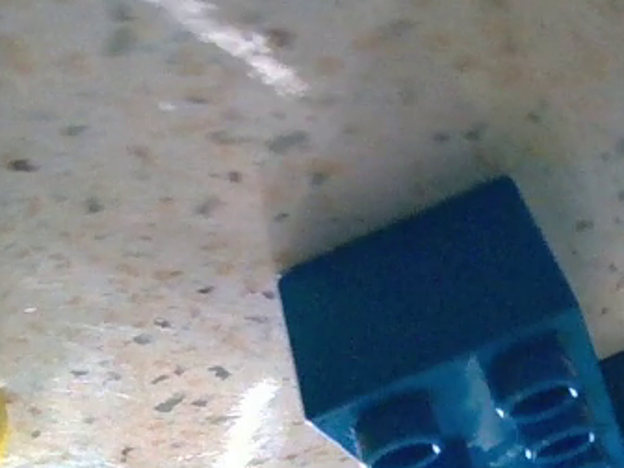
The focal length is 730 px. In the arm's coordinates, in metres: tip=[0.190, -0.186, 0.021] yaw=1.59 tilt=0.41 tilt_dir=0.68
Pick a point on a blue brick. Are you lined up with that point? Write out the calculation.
Blue brick: at (426, 329)
Where the gripper would land: (351, 407)
Offset right in the image ≈ 0.007 m
Offset up in the image ≈ 0.020 m
Image right, in the arm's axes = (cos(yaw), sin(yaw)) = (cos(1.59), sin(1.59)) = (-0.019, 1.000)
Image up, in the arm's axes = (-sin(yaw), cos(yaw)) = (-1.000, -0.019)
Move = offset right × image right + offset up × image up = 0.007 × (-0.019, 1.000) + 0.020 × (-1.000, -0.019) = (-0.020, 0.007) m
New position = tip + move = (0.190, -0.186) + (-0.020, 0.007) = (0.170, -0.179) m
Distance to move = √((-0.020)² + 0.007²) = 0.021 m
Lined up (within 0.02 m)? 0.021 ≥ 0.02, so no
